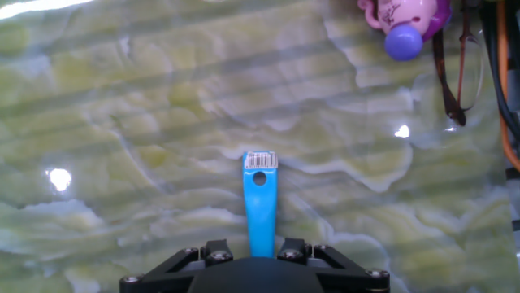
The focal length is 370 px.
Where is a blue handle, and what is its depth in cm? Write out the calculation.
Position in the image: (258, 194)
Opposite edges: (245, 205), (275, 205)
Apparent size = 275 - 245 = 30 px
True size ≈ 2.2 cm
Distance from the camera = focal length × true size / apparent size = 370 × 2.2 / 30 = 27.1 cm
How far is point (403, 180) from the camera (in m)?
0.27
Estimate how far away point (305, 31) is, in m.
0.27
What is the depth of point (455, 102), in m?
0.27
